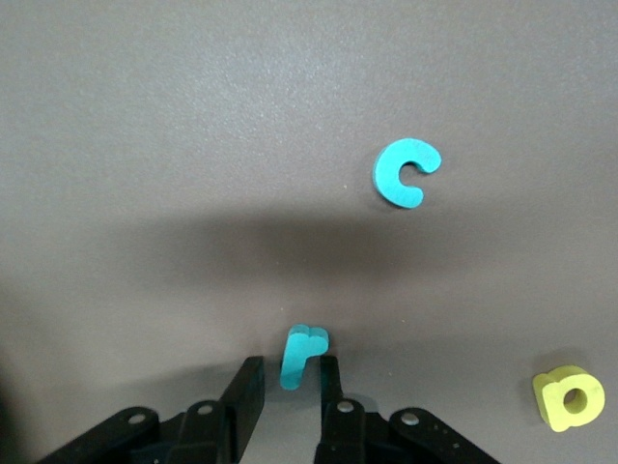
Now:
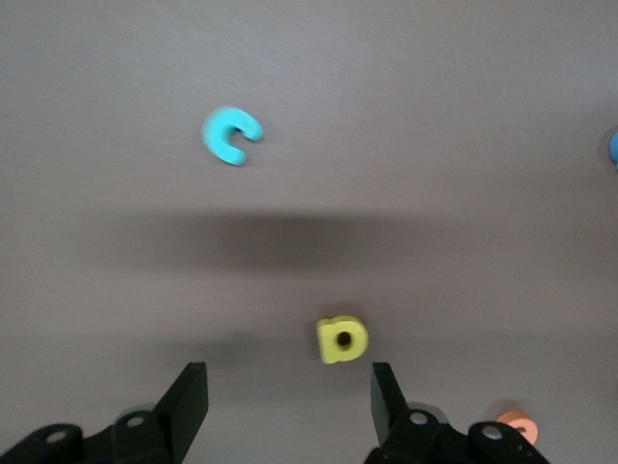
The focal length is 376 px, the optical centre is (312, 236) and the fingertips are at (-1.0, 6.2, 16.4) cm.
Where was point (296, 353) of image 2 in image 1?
[511, 421]
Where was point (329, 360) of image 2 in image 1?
[559, 426]
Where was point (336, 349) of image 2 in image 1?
[566, 412]
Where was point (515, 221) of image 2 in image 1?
out of view
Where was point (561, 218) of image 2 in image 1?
out of view
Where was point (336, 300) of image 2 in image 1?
[553, 347]
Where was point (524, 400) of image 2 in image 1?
out of view
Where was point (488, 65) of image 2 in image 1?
out of view
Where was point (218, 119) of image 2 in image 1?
[393, 154]
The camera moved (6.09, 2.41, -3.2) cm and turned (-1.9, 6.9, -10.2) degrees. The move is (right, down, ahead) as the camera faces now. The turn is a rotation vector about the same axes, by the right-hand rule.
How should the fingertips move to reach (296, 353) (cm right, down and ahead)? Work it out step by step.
Match in image 1: (511, 421)
Lens distortion: small
Without the rotation = (511, 421) rotated by (1.9, -6.9, 10.2) degrees = (422, 424)
Shift in x = 422 - 296 = 126 px
Pixels from centre = 422 - 312 = 110 px
Depth = (focal length * move right - pixels from centre * move ahead) / shift = (376 * 6.09 - 110 * (-3.2)) / 126 = (2289.84 - (-352)) / 126 = 2641.84 / 126 = 21.0 cm
Right of the camera = (x - centre x) * depth / focal length = (296 - 312) * 21.0 / 376 = -0.9 cm
Down from the camera = (y - centre y) * depth / focal length = (353 - 236) * 21.0 / 376 = 6.5 cm
From the fingertips = (right, down, depth) - fingertips = (-0.9, 6.5, 21.0) - (-1.0, 6.2, 16.4) = (0.1, 0.3, 4.6) cm
Between the fingers? no
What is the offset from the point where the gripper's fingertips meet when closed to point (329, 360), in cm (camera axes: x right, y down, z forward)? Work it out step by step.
Match in image 1: (559, 426)
Lens distortion: small
Without the rotation = (559, 426) rotated by (1.9, -6.9, 10.2) degrees = (463, 433)
Shift in x = 463 - 329 = 134 px
Pixels from centre = 463 - 312 = 151 px
Depth = (focal length * move right - pixels from centre * move ahead) / shift = (376 * 6.09 - 151 * (-3.2)) / 134 = (2289.84 - (-483.2)) / 134 = 2773.04 / 134 = 20.7 cm
Right of the camera = (x - centre x) * depth / focal length = (329 - 312) * 20.7 / 376 = 0.9 cm
Down from the camera = (y - centre y) * depth / focal length = (360 - 236) * 20.7 / 376 = 6.8 cm
From the fingertips = (right, down, depth) - fingertips = (0.9, 6.8, 20.7) - (-1.0, 6.2, 16.4) = (1.9, 0.6, 4.3) cm
Between the fingers? no
